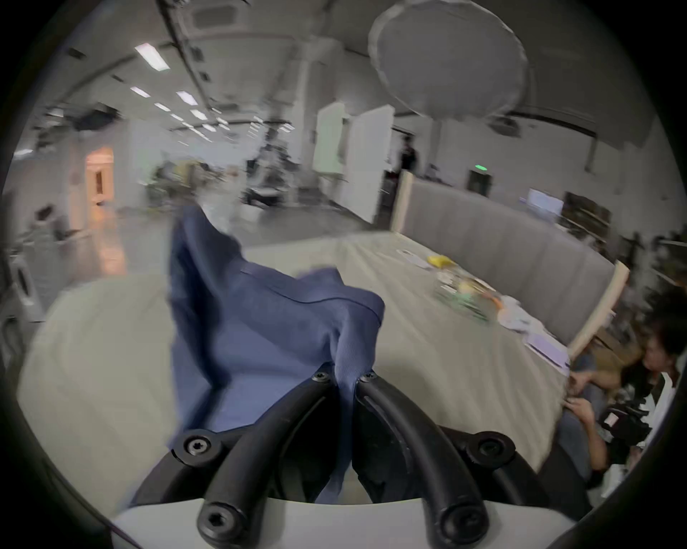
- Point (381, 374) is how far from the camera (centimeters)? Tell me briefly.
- The camera is separated from point (381, 374) by 37.8 cm.
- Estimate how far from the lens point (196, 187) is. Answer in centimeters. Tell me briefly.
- Point (196, 187) appears at a camera distance of 462.8 cm.
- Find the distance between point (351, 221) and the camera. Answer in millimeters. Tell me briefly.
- The z-distance from the camera to point (351, 221) is 3118 mm.
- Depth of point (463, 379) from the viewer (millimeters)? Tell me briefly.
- The camera is separated from point (463, 379) by 366 mm.
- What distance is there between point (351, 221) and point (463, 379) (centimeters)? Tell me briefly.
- Taking depth into account, point (351, 221) and point (463, 379) are 295.8 cm apart.
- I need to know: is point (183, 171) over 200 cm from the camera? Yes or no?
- Yes.
